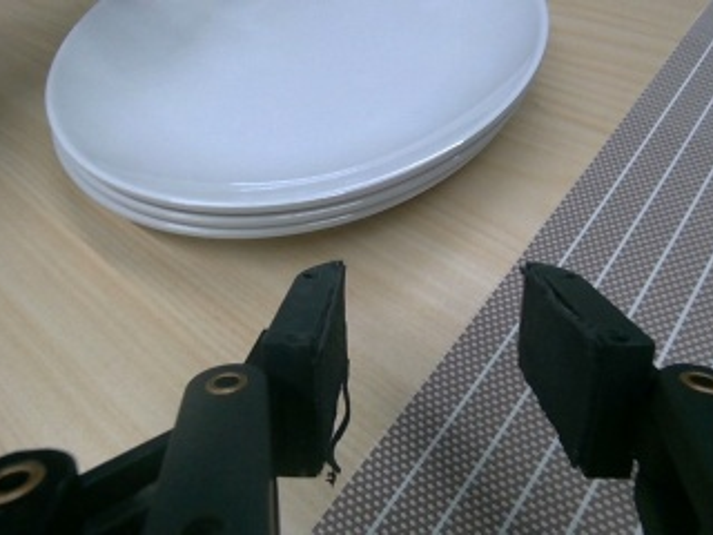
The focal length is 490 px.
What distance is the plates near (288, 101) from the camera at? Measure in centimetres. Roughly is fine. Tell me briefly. 22 centimetres, roughly.
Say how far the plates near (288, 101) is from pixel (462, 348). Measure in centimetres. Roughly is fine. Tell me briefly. approx 14 centimetres
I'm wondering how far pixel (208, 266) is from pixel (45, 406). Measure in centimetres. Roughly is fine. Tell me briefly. 6 centimetres or so.
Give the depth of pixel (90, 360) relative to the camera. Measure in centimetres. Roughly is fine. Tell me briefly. I'd estimate 16 centimetres.
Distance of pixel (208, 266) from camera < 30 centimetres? yes
